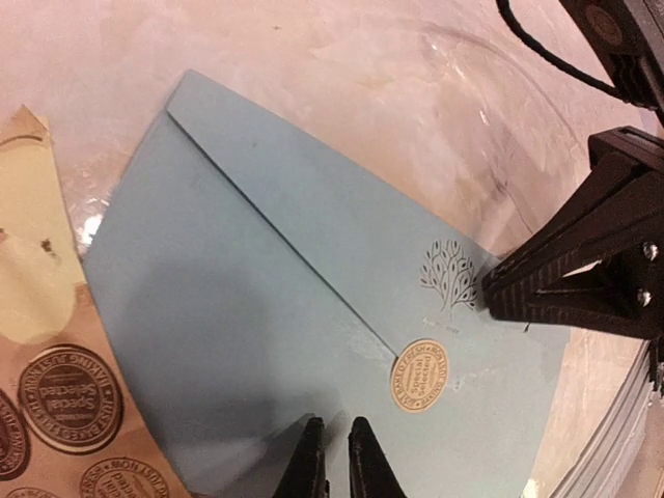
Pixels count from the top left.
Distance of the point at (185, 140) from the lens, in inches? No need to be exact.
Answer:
4 inches
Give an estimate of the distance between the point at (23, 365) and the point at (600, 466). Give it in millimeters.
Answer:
370 millimeters
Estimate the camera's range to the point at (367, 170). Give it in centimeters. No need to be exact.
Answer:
12 centimeters
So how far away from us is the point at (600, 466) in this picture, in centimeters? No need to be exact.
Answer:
21 centimeters
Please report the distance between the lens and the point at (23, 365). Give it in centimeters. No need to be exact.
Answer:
6 centimeters
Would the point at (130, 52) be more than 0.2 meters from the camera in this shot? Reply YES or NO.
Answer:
NO
